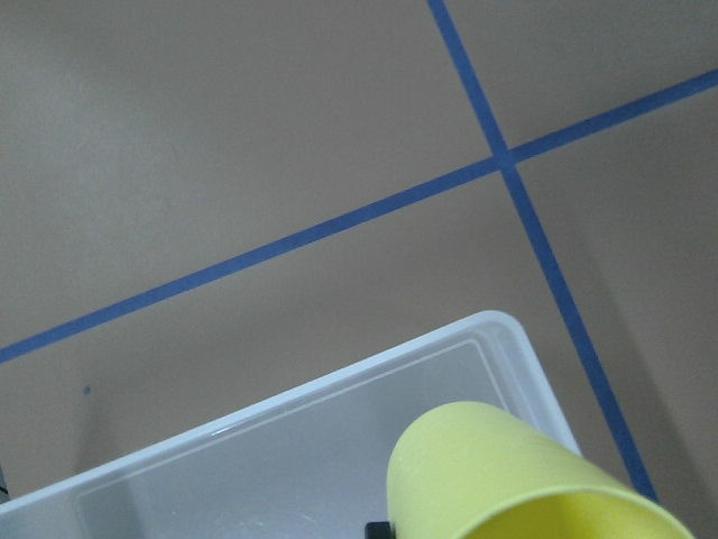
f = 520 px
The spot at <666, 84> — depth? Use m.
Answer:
Somewhere near 0.327 m.
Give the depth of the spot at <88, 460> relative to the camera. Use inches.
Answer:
It's roughly 14.3 in from the lens.
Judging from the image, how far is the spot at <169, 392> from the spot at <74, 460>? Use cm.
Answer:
Looks like 8.6 cm.
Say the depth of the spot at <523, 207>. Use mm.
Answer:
It's 332 mm away.
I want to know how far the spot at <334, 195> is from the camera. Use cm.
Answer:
Looks like 35.4 cm.
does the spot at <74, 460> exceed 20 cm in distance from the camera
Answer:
yes
